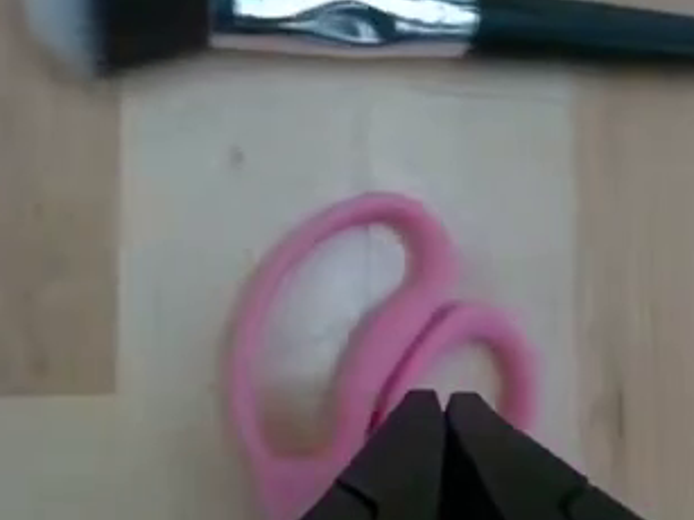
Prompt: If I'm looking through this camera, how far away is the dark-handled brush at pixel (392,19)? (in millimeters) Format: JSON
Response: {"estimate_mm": 133}

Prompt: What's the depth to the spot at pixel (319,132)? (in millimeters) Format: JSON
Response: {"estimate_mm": 134}

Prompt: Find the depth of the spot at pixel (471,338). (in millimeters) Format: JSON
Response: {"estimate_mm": 138}

